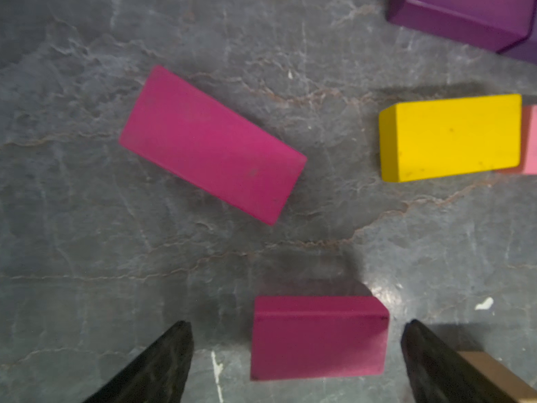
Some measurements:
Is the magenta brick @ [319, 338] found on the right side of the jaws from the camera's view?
Yes.

